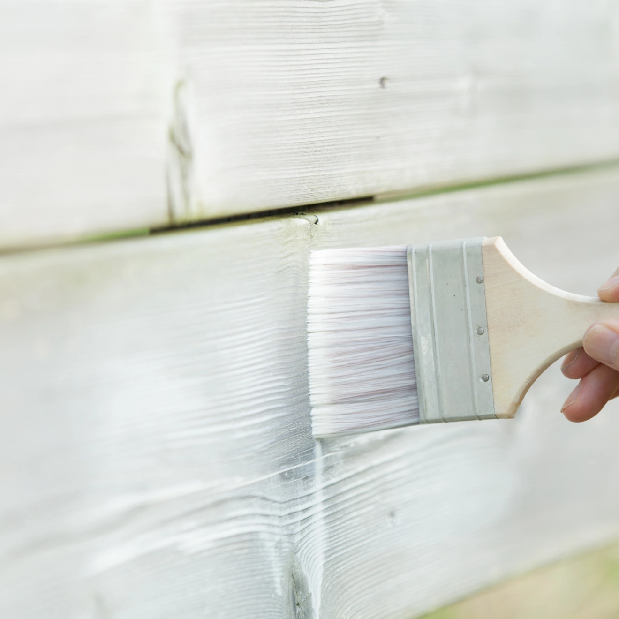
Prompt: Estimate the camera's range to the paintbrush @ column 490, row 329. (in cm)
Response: 42.7

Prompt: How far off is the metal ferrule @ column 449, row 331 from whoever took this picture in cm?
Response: 42.8

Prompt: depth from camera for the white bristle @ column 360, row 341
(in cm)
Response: 43.5

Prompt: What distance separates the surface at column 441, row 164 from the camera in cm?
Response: 48.5

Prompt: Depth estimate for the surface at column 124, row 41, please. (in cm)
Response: 38.8

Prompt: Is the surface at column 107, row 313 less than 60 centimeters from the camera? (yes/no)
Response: yes

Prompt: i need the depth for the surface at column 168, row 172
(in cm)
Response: 40.3

